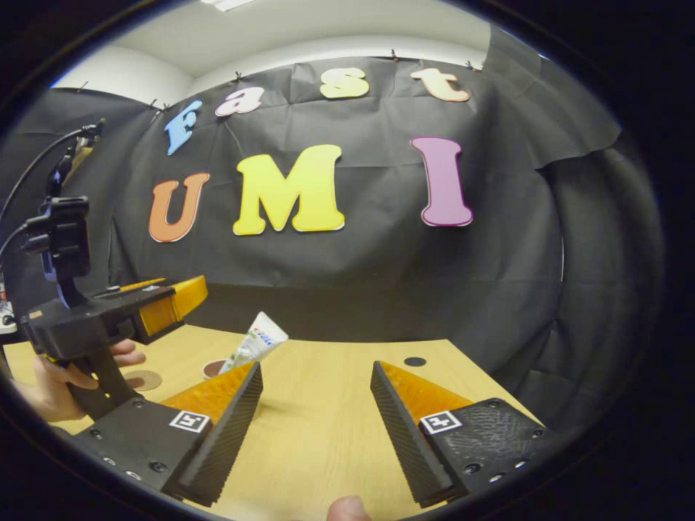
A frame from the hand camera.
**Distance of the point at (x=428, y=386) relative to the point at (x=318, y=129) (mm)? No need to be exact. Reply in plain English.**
The straight-line distance between the point at (x=318, y=129) and the point at (x=428, y=386) is 806 millimetres.

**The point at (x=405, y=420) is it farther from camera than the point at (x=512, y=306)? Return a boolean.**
False

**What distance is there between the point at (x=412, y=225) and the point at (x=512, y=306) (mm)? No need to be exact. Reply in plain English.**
A straight line from the point at (x=412, y=225) to the point at (x=512, y=306) would be 417 millimetres long.

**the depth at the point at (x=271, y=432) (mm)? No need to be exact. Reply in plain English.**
The camera sees the point at (x=271, y=432) at a depth of 213 millimetres.

